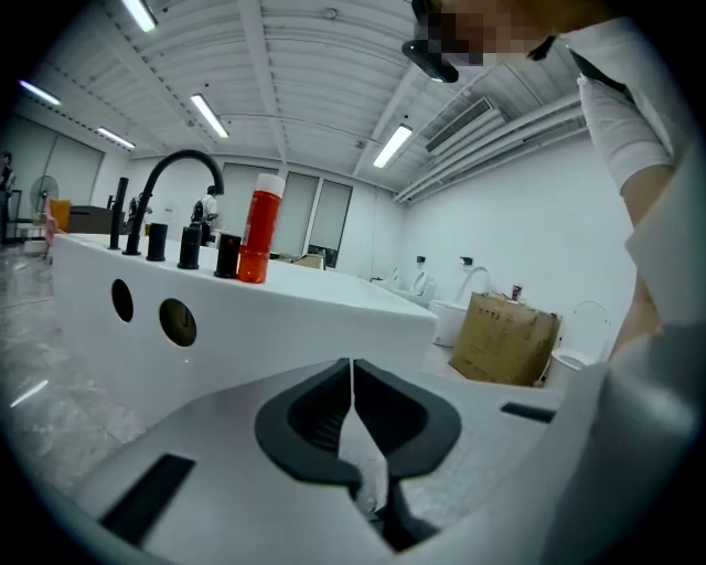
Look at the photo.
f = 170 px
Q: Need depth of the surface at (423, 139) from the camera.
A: Looks like 214 cm.
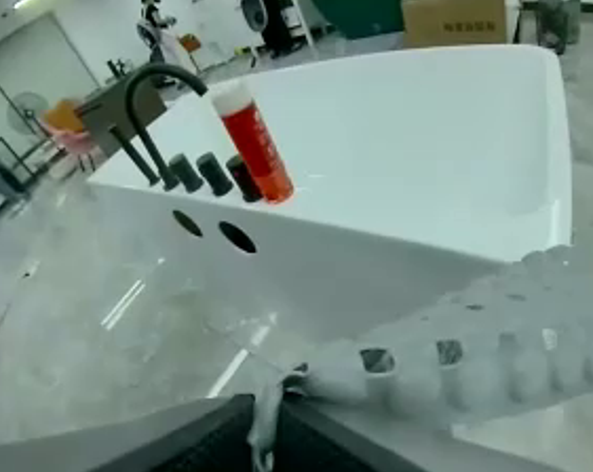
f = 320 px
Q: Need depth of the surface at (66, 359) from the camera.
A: Looks like 128 cm.
